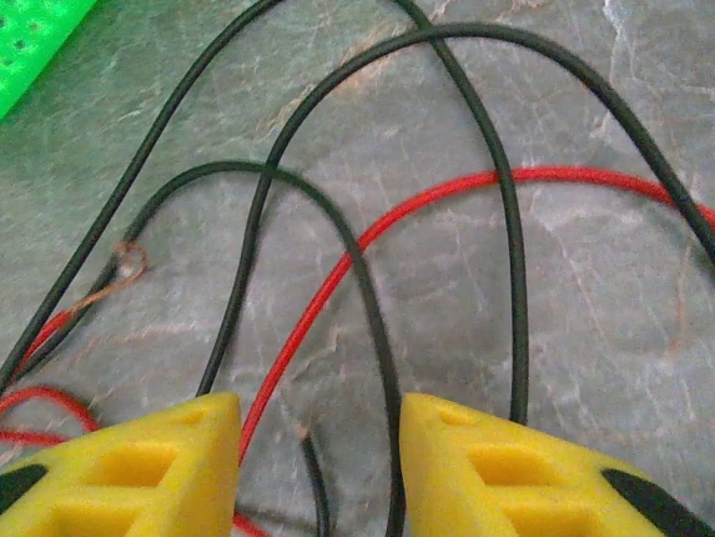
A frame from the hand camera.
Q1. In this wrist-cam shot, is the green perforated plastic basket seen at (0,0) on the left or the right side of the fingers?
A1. Left, I think.

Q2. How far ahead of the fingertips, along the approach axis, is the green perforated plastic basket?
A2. Something like 67 millimeters.

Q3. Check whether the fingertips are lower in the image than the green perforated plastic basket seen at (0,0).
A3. Yes.

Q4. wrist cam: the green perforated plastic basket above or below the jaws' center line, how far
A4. 72 millimeters up in the tool frame.

